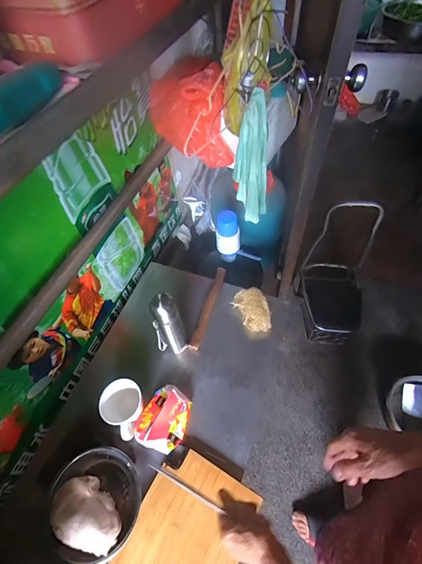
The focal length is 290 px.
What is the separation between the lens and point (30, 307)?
64.7 cm

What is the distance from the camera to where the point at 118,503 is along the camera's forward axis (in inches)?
25.54

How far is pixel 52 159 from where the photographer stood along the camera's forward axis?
2.023ft

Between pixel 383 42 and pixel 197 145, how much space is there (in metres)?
2.09

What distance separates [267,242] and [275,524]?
1074mm

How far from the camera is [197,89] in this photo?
75.9 cm

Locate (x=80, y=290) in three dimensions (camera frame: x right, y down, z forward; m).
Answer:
(-0.362, 0.022, 0.801)

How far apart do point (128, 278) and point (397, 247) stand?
4.805 ft

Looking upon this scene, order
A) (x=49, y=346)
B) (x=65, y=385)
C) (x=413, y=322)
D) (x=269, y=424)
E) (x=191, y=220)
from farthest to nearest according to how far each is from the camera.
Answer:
(x=413, y=322)
(x=191, y=220)
(x=269, y=424)
(x=65, y=385)
(x=49, y=346)

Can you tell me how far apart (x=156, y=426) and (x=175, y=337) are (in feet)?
0.71

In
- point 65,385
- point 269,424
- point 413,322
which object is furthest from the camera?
point 413,322

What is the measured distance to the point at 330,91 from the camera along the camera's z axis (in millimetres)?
654

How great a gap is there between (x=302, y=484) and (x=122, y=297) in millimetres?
950

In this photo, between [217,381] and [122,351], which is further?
[122,351]

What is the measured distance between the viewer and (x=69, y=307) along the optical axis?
0.78 m

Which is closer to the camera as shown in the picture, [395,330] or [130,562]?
[130,562]

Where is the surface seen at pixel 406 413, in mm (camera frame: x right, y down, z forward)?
(751, 506, 1109)

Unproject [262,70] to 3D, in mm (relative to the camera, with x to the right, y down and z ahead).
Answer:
(119, -486, 663)

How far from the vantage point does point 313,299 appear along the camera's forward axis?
4.496 ft

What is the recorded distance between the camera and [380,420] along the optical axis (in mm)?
1170

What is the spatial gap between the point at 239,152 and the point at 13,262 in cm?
56.5

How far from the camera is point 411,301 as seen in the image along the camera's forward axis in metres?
1.58

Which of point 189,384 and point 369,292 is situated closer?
point 189,384
